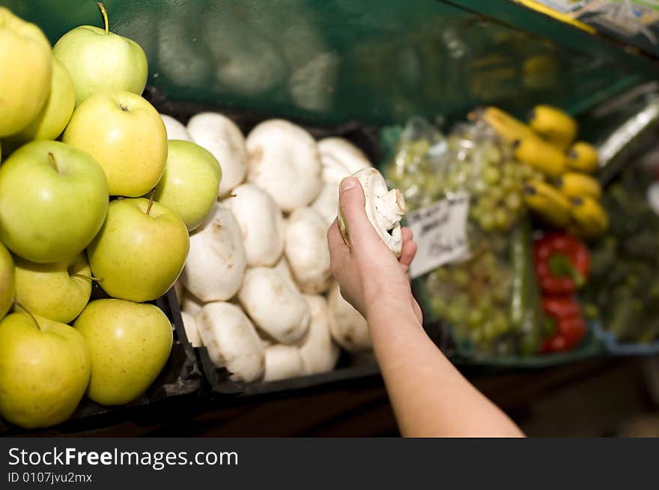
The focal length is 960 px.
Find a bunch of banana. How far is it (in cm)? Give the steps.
Location: (556, 168)
Edge pixels: (497, 108), (597, 235)
Apparent size = √((597 − 497)² + (235 − 108)²) = 162 px
True size ≈ 18.5 cm
Depth = focal length × true size / apparent size = 960 × 18.5 / 162 = 109.6 cm
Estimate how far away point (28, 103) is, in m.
0.601
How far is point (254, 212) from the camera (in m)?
0.807
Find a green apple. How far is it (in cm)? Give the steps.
Location: (123, 348)
Edge pixels: (118, 404), (128, 301)
Apparent size = √((128 − 118)² + (404 − 301)²) = 103 px
True size ≈ 7.1 cm
Depth = focal length × true size / apparent size = 960 × 7.1 / 103 = 66.2 cm
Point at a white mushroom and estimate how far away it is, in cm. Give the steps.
Location: (216, 258)
Edge pixels: (207, 302), (225, 206)
Apparent size = √((225 − 207)² + (302 − 206)²) = 98 px
True size ≈ 7.7 cm
Depth = focal length × true size / apparent size = 960 × 7.7 / 98 = 75.4 cm
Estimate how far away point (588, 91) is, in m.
1.124
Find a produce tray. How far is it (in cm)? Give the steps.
Location: (246, 124)
Edge pixels: (259, 113), (308, 387)
Apparent size = √((308 − 259)² + (387 − 113)²) = 278 px
True size ≈ 23.8 cm
Depth = focal length × true size / apparent size = 960 × 23.8 / 278 = 82.2 cm
